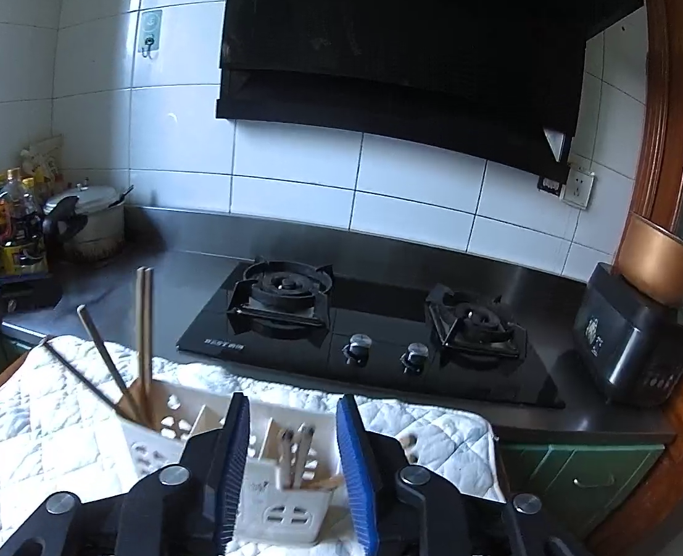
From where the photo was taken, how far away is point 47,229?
654 mm

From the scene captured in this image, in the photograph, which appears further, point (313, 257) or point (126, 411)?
point (313, 257)

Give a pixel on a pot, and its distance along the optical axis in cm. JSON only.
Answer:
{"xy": [92, 223], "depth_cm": 81.2}

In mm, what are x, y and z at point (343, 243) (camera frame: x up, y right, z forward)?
(90, 6, 997)

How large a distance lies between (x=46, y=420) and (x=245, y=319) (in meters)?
0.43

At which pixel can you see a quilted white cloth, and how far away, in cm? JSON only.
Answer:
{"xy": [12, 445], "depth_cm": 30.5}

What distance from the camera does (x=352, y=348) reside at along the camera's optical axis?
667 millimetres

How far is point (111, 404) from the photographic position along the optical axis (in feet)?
0.82

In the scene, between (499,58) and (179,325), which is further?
(499,58)

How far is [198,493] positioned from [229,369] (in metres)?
0.54

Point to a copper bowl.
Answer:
[658, 264]

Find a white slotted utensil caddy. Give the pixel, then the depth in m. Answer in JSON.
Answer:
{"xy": [283, 497], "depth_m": 0.272}

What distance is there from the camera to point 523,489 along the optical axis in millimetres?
614

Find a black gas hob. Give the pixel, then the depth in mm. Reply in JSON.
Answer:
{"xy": [364, 335], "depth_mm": 695}

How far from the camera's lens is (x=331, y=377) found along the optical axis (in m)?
0.61

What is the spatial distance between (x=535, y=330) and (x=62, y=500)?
3.349ft

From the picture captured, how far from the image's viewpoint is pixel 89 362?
0.48 meters

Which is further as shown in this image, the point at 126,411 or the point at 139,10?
the point at 139,10

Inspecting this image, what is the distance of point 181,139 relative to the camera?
92.8cm

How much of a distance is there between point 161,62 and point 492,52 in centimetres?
84.6

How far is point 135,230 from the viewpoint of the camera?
994 millimetres

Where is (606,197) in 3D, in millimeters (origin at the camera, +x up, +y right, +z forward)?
(250, 795, 910)
